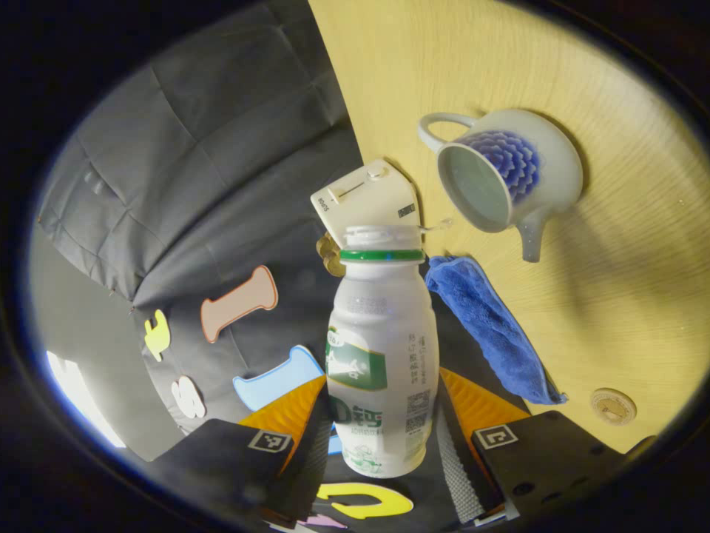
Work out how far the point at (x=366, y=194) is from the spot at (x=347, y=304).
Approx. 33.9cm.
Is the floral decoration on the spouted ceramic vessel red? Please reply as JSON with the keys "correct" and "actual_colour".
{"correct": false, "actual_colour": "blue"}
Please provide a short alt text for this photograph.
A robotic gripper holds a white plastic bottle near a table with various household items.
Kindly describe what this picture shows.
Seen through a round wide-angle view, a gripper grasps a bottle in front of a pale wooden surface and a black covering, with a teapot-like vessel, a blue cloth and colourful flat shapes nearby.
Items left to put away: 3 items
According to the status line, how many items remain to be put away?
3 items
